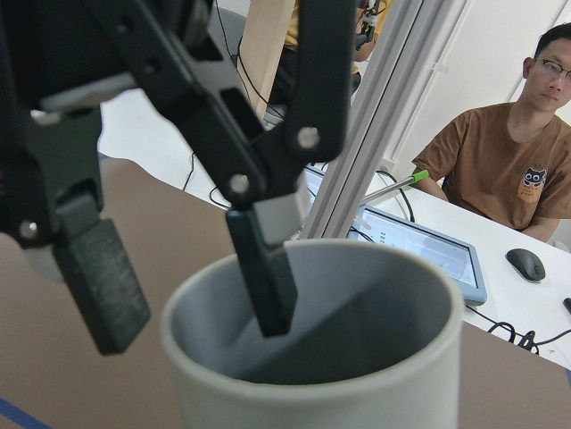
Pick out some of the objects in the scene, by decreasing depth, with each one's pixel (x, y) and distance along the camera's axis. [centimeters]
green-tipped metal rod: [417, 177]; 123.5 cm
black computer mouse: [525, 262]; 102.0 cm
blue tablet monitor: [459, 258]; 92.7 cm
black cable: [526, 341]; 67.5 cm
white cup: [373, 340]; 14.8 cm

